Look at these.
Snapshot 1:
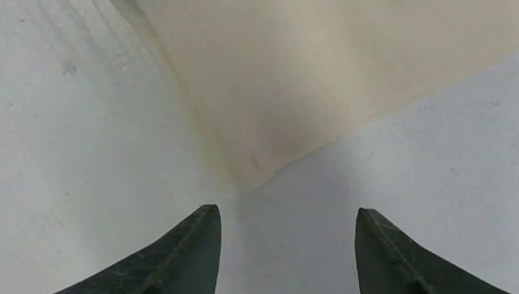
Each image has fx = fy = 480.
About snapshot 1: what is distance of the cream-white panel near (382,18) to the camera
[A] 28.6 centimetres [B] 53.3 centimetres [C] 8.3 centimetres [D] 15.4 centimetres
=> D
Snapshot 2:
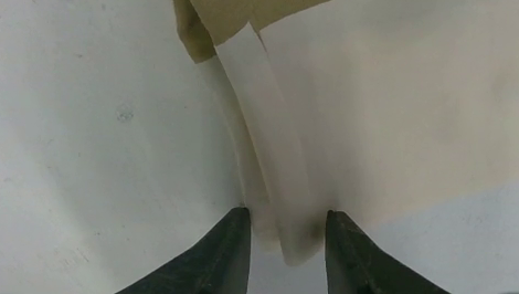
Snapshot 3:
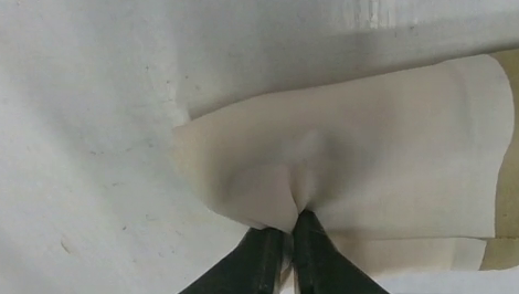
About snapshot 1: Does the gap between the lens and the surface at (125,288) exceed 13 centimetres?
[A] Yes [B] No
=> B
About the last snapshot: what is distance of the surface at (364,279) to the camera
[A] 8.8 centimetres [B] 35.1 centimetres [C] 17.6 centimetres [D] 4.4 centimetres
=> A
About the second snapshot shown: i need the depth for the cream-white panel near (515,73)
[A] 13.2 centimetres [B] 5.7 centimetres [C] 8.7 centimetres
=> A
